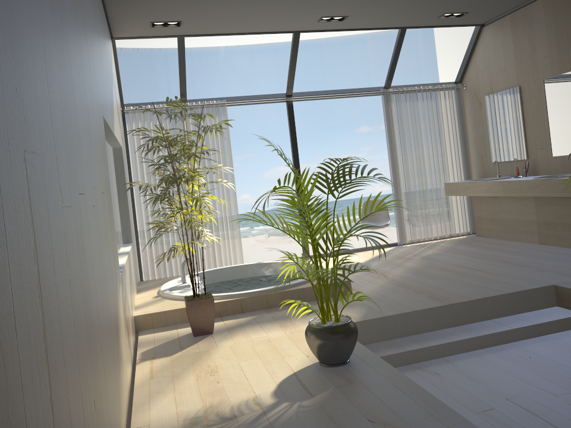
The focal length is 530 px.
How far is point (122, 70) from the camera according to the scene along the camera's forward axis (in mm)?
15562

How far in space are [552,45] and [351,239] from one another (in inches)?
478

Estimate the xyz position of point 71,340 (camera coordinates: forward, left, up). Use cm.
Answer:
(132, 53, -31)

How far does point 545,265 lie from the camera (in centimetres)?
491

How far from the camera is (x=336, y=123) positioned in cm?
1712

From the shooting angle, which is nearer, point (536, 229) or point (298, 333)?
point (298, 333)

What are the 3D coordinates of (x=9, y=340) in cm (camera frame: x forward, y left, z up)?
(81, 41, -19)

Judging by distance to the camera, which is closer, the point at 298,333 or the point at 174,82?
the point at 298,333

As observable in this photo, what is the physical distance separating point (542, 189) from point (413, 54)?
1266cm

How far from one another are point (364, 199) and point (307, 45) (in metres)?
5.39

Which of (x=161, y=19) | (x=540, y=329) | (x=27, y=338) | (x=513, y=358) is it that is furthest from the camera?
(x=161, y=19)

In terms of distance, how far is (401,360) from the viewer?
357 cm

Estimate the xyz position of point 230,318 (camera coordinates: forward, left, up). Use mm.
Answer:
(4265, 438, -832)

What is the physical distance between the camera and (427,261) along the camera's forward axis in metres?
5.78

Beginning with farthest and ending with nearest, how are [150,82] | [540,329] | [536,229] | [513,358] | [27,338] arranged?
1. [150,82]
2. [536,229]
3. [540,329]
4. [513,358]
5. [27,338]

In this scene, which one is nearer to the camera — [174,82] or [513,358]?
[513,358]

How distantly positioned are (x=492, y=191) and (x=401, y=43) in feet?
7.06

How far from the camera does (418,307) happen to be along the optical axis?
13.0 ft

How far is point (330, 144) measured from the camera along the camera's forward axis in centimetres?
1716

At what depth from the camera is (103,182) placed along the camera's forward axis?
271 centimetres

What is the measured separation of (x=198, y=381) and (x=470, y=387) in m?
1.57

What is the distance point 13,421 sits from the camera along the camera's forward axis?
0.79 m

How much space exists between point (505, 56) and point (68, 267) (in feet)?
20.5
